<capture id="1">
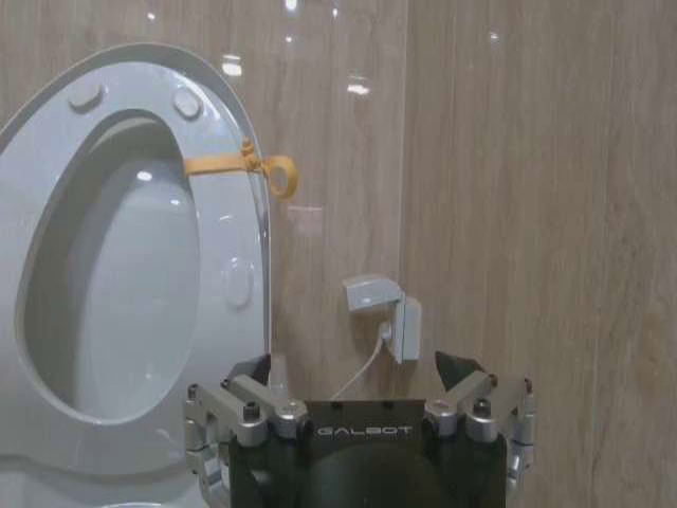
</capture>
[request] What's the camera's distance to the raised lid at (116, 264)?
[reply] 48cm
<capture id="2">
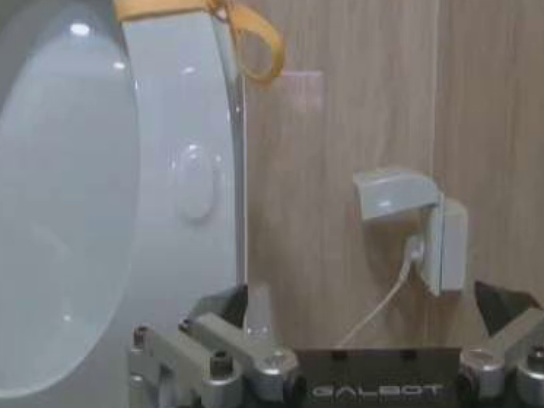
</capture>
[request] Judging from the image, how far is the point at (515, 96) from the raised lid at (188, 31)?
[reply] 41cm
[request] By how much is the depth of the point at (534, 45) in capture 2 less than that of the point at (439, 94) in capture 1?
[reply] 23cm
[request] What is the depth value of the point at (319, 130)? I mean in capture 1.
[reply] 82cm
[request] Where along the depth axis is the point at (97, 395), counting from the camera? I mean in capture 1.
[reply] 44cm
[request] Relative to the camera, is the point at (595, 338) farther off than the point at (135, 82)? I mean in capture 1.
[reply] no
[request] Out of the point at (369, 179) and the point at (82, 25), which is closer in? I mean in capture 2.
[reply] the point at (82, 25)
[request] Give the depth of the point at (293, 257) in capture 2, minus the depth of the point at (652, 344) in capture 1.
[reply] 47cm
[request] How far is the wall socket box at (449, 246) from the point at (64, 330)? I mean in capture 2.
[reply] 47cm
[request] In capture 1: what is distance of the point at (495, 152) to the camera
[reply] 53cm
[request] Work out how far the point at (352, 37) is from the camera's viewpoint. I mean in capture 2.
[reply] 75cm
